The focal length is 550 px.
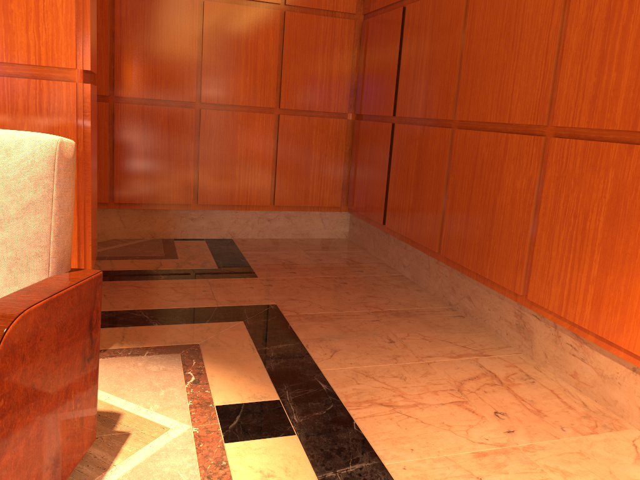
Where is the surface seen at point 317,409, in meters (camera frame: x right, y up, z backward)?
(-0.01, -0.71, -2.05)

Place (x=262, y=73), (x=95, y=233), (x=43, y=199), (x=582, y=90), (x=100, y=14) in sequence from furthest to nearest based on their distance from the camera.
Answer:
(x=262, y=73) > (x=100, y=14) > (x=95, y=233) > (x=582, y=90) > (x=43, y=199)

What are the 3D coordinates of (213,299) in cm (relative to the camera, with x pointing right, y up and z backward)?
(-60, -46, -314)

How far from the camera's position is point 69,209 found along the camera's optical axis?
1.59 m

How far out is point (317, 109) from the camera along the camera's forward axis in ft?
15.0

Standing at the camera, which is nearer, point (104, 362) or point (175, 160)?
point (104, 362)

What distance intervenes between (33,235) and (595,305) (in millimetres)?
2025

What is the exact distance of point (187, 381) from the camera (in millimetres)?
2185

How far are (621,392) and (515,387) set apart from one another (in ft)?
1.29

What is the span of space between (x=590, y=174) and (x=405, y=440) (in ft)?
4.19

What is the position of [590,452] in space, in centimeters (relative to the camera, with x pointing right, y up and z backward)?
(93, -81, -190)

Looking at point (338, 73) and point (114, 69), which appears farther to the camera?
point (338, 73)

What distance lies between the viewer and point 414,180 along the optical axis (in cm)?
366

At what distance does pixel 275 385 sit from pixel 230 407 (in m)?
0.24

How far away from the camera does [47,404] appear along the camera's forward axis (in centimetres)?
137

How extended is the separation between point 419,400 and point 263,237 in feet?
8.97

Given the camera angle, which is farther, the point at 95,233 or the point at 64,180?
the point at 95,233

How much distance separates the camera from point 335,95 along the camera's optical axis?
15.1ft

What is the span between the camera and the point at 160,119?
4218 mm

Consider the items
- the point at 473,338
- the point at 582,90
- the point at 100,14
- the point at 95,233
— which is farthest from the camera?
the point at 100,14

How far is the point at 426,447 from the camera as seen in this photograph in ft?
6.09

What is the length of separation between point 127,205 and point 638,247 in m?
3.50

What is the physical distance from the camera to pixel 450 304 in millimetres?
3321
